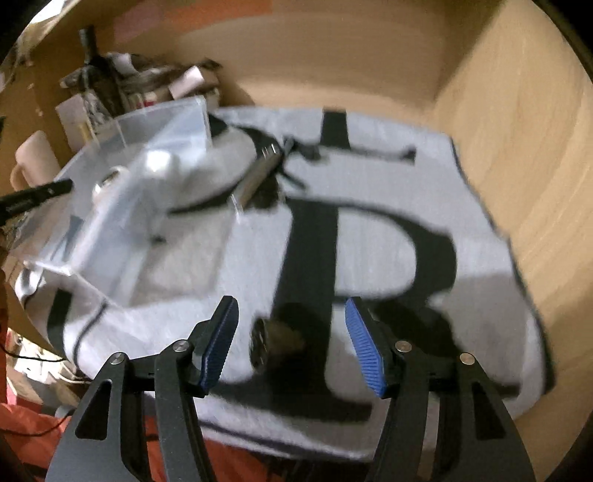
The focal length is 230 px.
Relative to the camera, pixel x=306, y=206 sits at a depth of 21.5 cm.
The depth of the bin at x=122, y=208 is 19.3 cm.
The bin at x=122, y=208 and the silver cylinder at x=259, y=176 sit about 15.4 cm from each other.
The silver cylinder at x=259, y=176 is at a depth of 22.9 cm.
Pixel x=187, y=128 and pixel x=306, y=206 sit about 20.7 cm from each other.
